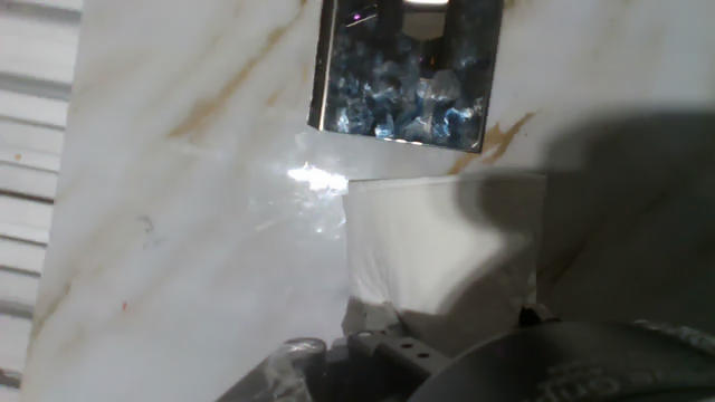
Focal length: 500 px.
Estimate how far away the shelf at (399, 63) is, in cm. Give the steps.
Physical size ≈ 10.1 cm
Opposite edges: (318, 52), (492, 77)
Size in the image = √((492 - 318)² + (77 - 52)²) = 176 px
Distance from the camera = focal length × physical size / size in the image = 500 × 10.1 / 176 = 28.7 cm
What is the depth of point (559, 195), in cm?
29.3
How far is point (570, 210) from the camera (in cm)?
29.3
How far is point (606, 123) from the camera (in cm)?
29.1
